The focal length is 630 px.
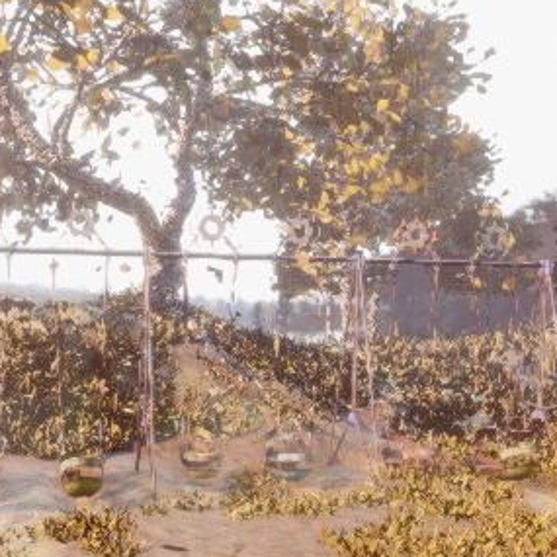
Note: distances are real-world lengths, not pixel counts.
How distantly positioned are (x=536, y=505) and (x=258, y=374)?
11392mm

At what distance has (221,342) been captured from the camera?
26.6 meters

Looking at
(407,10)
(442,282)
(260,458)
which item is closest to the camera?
(260,458)

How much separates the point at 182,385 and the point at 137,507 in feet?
31.4

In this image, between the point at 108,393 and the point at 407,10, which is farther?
the point at 407,10

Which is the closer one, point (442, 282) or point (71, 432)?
point (71, 432)

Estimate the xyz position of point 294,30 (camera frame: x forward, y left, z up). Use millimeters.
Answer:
(28749, -290, 10339)

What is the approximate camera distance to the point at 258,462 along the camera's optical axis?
20.1m

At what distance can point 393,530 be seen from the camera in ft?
40.1

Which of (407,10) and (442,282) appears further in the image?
(442,282)

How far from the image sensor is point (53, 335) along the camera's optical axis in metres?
21.5

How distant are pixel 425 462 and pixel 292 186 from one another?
34.8 m

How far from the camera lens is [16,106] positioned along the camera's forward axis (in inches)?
1015

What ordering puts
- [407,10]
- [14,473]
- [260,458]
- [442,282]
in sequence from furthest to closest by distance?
[442,282] → [407,10] → [260,458] → [14,473]

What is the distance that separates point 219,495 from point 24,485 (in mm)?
5310

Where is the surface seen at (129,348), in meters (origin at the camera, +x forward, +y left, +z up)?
(23.63, 5.86, -2.81)

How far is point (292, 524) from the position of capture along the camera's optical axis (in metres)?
13.2

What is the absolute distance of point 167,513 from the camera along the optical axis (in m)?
13.2

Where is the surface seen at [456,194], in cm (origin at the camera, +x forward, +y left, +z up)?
(6357, -1543, 715)

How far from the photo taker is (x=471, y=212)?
193 feet

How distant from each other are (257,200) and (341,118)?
714 inches

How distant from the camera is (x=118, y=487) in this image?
1598cm

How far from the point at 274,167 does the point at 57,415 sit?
32.0 m
